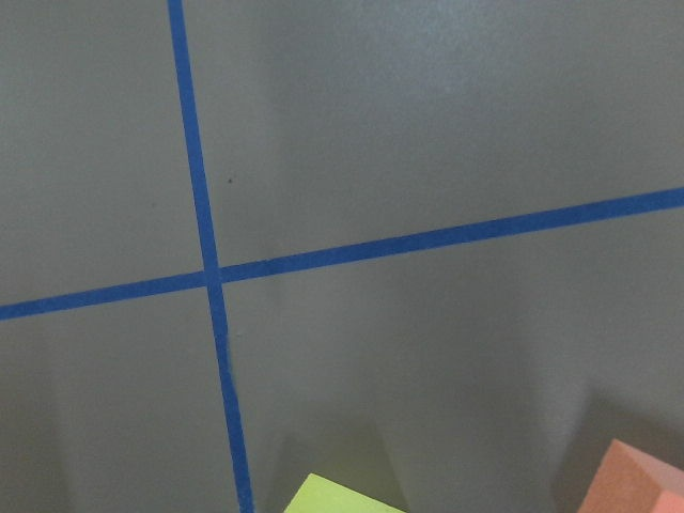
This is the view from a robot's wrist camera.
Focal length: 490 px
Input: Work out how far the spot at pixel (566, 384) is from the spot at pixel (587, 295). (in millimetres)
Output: 48 mm
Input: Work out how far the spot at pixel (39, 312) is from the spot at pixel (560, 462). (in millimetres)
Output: 335 mm
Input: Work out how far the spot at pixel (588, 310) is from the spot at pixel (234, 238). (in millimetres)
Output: 204 mm
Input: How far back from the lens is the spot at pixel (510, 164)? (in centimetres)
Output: 26.9 cm
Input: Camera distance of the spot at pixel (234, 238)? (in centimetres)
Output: 30.2 cm
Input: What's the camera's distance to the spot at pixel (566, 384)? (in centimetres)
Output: 26.1 cm
